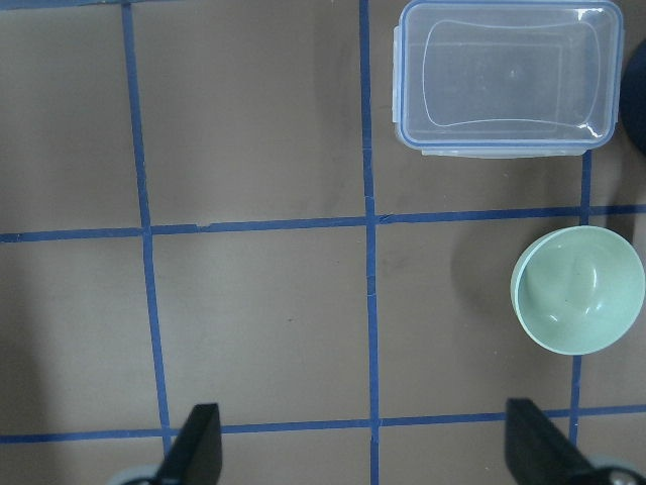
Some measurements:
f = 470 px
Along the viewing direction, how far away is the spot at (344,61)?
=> 49 centimetres
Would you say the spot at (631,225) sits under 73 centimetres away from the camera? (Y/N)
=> Y
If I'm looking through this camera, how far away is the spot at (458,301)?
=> 53 centimetres
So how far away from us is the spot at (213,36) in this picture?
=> 48 centimetres
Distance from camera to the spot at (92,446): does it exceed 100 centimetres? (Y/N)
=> N
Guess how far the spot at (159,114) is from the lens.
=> 49 centimetres
